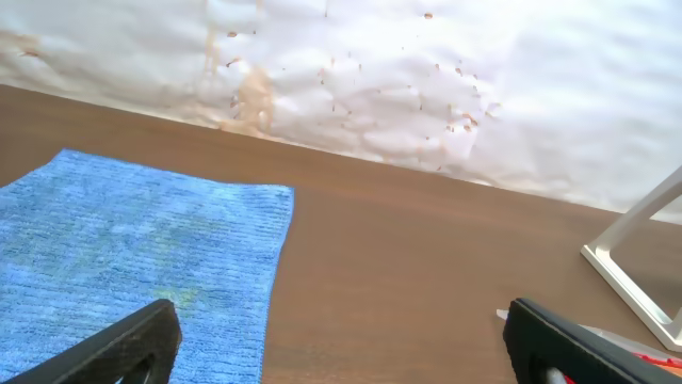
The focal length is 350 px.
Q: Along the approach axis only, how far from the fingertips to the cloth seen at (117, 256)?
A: 6.6 in
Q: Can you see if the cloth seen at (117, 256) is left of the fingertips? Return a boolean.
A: True
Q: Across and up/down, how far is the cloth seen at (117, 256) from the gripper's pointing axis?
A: 8.2 in to the left, 4.6 in down
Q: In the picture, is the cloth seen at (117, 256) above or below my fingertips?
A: Above
